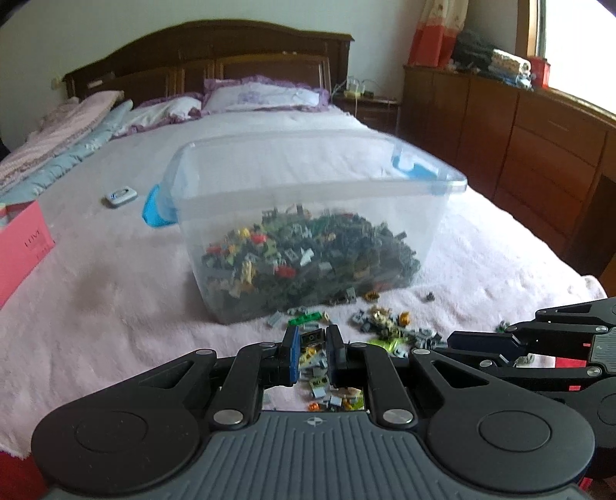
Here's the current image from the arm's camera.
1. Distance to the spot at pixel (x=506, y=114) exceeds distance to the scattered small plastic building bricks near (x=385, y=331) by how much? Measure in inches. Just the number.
31.4
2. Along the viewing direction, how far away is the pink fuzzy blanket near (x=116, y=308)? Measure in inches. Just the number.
10.5
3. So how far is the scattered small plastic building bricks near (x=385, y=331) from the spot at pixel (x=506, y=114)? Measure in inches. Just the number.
56.9
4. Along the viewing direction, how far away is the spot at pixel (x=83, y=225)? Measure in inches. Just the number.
16.1
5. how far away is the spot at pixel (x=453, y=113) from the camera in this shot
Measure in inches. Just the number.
56.7
